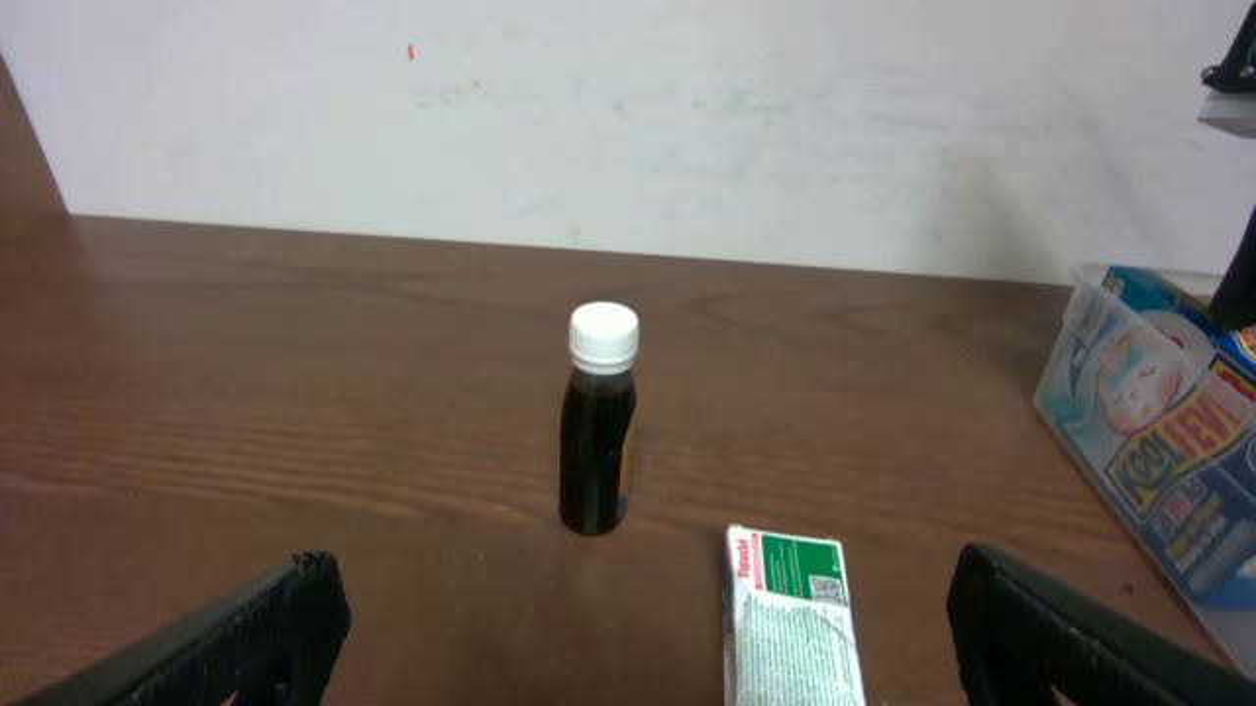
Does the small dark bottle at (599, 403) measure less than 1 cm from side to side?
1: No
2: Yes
1

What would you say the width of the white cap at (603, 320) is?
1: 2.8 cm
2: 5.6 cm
1

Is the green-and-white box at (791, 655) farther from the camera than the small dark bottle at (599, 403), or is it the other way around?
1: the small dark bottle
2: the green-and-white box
1

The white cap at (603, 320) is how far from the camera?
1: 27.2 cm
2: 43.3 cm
1

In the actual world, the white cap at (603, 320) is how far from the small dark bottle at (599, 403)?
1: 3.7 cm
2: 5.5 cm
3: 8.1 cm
1

